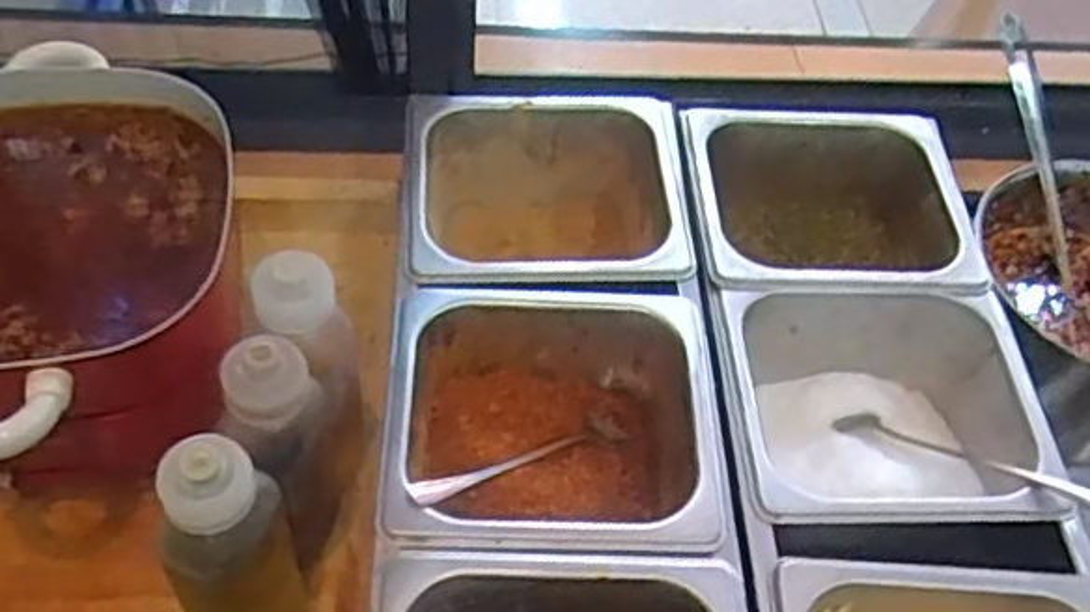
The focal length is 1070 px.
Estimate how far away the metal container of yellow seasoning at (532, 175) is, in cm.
71.5
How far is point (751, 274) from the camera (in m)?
0.67
